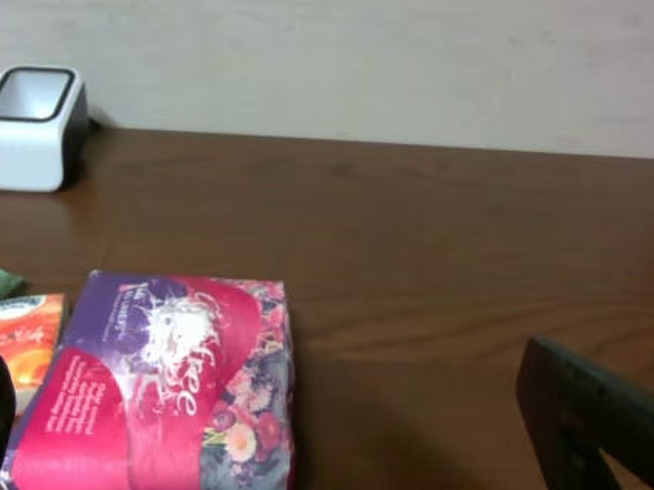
<question>Which direction, right or left, would a robot push the pink flowered package to get it to the orange box at x=16, y=321?
1) right
2) left</question>
<answer>2</answer>
<question>Which way does the pink flowered package have to go in the picture to reach the orange box at x=16, y=321? Up or down?
1) up
2) down</question>
<answer>1</answer>
